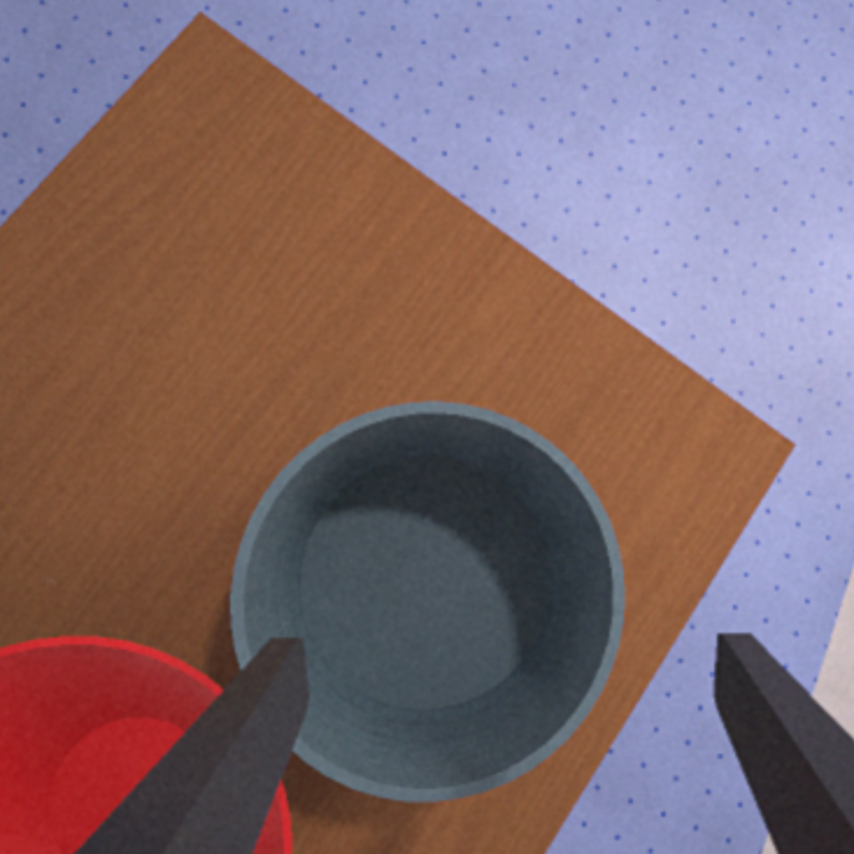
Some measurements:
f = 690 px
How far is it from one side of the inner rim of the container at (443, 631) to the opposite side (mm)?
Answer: 94
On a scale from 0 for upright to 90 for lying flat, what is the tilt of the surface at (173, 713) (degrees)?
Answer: 35
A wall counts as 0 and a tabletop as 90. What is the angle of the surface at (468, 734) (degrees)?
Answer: 5
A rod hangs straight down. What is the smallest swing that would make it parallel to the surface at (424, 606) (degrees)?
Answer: 90
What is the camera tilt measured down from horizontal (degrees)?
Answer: 81
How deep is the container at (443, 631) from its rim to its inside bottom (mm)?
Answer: 59
